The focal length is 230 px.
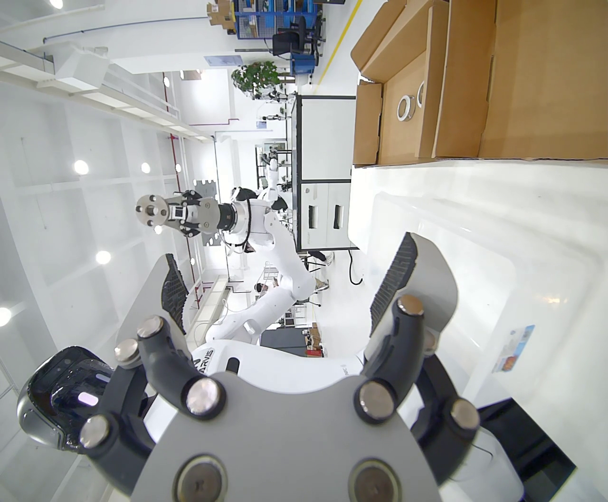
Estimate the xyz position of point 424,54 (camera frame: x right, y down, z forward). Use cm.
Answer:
(25.5, -36.1, 39.9)

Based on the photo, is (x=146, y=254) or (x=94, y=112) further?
(x=146, y=254)

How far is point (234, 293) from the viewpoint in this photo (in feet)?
22.852

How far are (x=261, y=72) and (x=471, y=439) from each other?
4.948 metres

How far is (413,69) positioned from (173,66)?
483.1 centimetres

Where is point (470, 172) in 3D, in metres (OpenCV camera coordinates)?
(0.265, -0.107, 0.319)

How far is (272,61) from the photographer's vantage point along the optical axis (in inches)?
155.21

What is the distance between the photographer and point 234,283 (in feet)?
23.340

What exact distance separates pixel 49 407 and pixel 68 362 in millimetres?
92

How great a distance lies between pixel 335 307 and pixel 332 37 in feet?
13.230

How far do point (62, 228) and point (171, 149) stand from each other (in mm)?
3520

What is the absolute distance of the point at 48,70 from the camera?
2.689m

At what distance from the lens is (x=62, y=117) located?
3289 mm

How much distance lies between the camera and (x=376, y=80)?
0.563 metres

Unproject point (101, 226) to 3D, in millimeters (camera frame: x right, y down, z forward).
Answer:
(-3395, -337, 4058)

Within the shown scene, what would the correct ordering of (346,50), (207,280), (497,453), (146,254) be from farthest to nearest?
(207,280)
(146,254)
(346,50)
(497,453)

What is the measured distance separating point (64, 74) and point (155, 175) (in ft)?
8.945

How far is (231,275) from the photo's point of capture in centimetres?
720.7

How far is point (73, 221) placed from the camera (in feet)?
11.634

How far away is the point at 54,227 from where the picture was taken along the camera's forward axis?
324.7 centimetres

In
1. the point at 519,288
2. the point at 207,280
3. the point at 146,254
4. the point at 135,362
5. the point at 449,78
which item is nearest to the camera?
the point at 135,362

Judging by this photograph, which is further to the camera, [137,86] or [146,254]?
[146,254]

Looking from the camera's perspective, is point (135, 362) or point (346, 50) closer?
point (135, 362)
